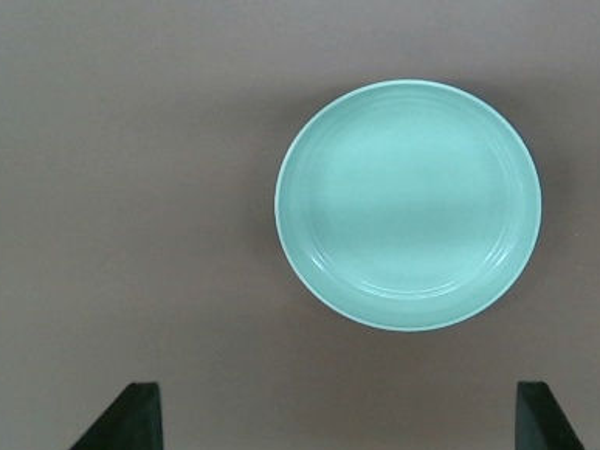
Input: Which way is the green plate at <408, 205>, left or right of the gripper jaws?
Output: Right
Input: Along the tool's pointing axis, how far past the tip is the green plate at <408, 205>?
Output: Approx. 12.0 in
